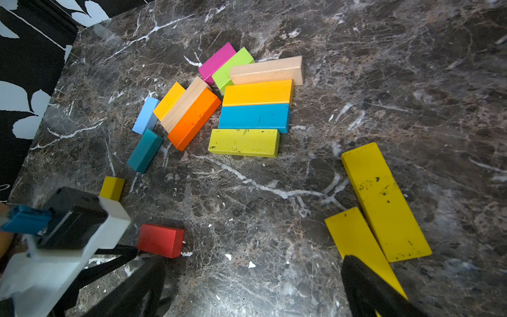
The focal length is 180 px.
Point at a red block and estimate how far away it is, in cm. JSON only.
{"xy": [161, 240], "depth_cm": 22.0}
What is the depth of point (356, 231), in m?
0.152
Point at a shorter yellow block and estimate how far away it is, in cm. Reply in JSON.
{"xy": [113, 184], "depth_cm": 27.9}
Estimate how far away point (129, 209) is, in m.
0.274
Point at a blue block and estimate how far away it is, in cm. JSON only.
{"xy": [259, 116], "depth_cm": 21.4}
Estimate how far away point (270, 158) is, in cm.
21.1
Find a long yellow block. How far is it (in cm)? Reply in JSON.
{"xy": [389, 217], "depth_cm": 14.6}
